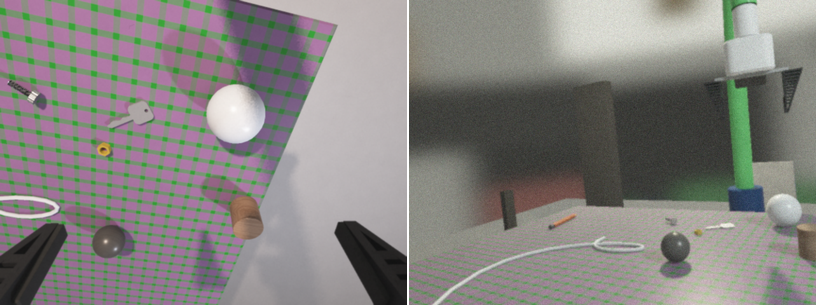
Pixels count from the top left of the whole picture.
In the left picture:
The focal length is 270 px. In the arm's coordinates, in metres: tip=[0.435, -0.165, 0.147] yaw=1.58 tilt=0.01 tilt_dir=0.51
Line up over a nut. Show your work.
Nut: at (102, 151)
Where the gripper would land: (199, 78)
Offset right in the picture ≈ -0.113 m
Offset up in the picture ≈ -0.084 m
Picture right, in the arm's axes = (cos(yaw), sin(yaw)) = (cos(1.58), sin(1.58)) = (-0.009, 1.000)
Picture up, in the arm's axes = (-sin(yaw), cos(yaw)) = (-1.000, -0.009)
Move = offset right * picture right + offset up * picture up = -0.113 * (-0.009, 1.000) + (-0.084) * (-1.000, -0.009) = (0.085, -0.112) m
New position = tip + move = (0.435, -0.165) + (0.085, -0.112) = (0.520, -0.277) m
Length of the move = sqrt(0.085^2 + (-0.112)^2) = 0.141 m
Already lined up (within 0.02 m)? 0.141 >= 0.02, so no
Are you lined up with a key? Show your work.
Key: at (135, 114)
Where the gripper would land: (199, 78)
Offset right in the picture ≈ -0.068 m
Offset up in the picture ≈ -0.038 m
Picture right, in the arm's axes = (cos(yaw), sin(yaw)) = (cos(1.58), sin(1.58)) = (-0.009, 1.000)
Picture up, in the arm's axes = (-sin(yaw), cos(yaw)) = (-1.000, -0.009)
Move = offset right * picture right + offset up * picture up = -0.068 * (-0.009, 1.000) + (-0.038) * (-1.000, -0.009) = (0.039, -0.068) m
New position = tip + move = (0.435, -0.165) + (0.039, -0.068) = (0.474, -0.233) m
Length of the move = sqrt(0.039^2 + (-0.068)^2) = 0.078 m
Lined up (within 0.02 m)? 0.078 >= 0.02, so no
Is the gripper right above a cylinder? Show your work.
Cylinder: at (246, 218)
Where the gripper would land: (199, 78)
Offset right in the picture ≈ 0.055 m
Offset up in the picture ≈ -0.157 m
Picture right, in the arm's axes = (cos(yaw), sin(yaw)) = (cos(1.58), sin(1.58)) = (-0.009, 1.000)
Picture up, in the arm's axes = (-sin(yaw), cos(yaw)) = (-1.000, -0.009)
Move = offset right * picture right + offset up * picture up = 0.055 * (-0.009, 1.000) + (-0.157) * (-1.000, -0.009) = (0.157, 0.056) m
New position = tip + move = (0.435, -0.165) + (0.157, 0.056) = (0.592, -0.109) m
Length of the move = sqrt(0.157^2 + 0.056^2) = 0.167 m
Lined up (within 0.02 m)? 0.167 >= 0.02, so no
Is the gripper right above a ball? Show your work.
Ball: at (235, 114)
Where the gripper would land: (199, 78)
Offset right in the picture ≈ 0.031 m
Offset up in the picture ≈ -0.016 m
Picture right, in the arm's axes = (cos(yaw), sin(yaw)) = (cos(1.58), sin(1.58)) = (-0.009, 1.000)
Picture up, in the arm's axes = (-sin(yaw), cos(yaw)) = (-1.000, -0.009)
Move = offset right * picture right + offset up * picture up = 0.031 * (-0.009, 1.000) + (-0.016) * (-1.000, -0.009) = (0.016, 0.031) m
New position = tip + move = (0.435, -0.165) + (0.016, 0.031) = (0.451, -0.134) m
Length of the move = sqrt(0.016^2 + 0.031^2) = 0.035 m
Lined up (within 0.02 m)? 0.035 >= 0.02, so no
